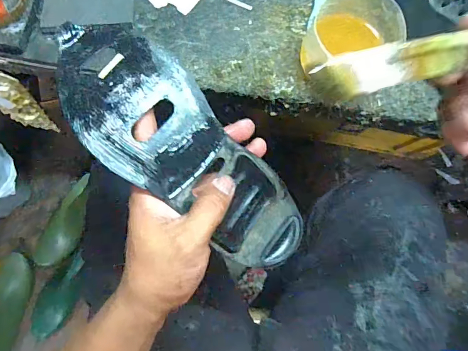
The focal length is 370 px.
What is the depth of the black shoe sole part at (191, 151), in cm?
29.7
